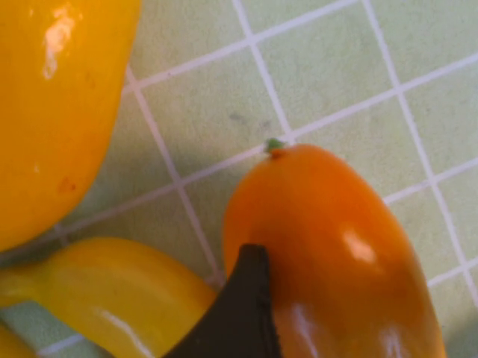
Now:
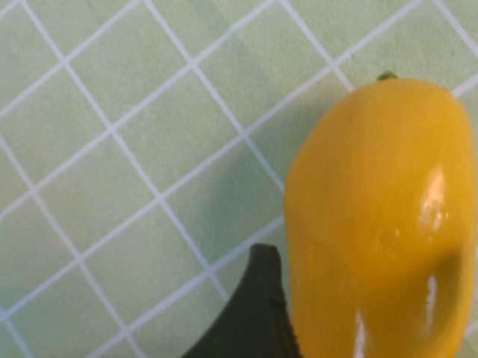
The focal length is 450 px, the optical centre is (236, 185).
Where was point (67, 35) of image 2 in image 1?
out of view
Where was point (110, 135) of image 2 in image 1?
out of view
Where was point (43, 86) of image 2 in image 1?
out of view
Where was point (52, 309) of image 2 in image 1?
out of view
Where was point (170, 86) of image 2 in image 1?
out of view
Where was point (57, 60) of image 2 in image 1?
out of view
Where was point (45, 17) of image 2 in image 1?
out of view
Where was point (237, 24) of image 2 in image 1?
out of view
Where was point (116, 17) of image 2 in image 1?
out of view
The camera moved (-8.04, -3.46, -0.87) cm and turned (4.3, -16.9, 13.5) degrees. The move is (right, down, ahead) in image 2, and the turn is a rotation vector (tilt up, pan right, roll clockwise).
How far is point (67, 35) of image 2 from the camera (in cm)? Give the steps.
Match in image 1: out of view, so can't triangulate
Depth ≈ 22.4 cm
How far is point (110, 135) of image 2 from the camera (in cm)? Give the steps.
Match in image 1: out of view, so can't triangulate
Depth ≈ 21.9 cm
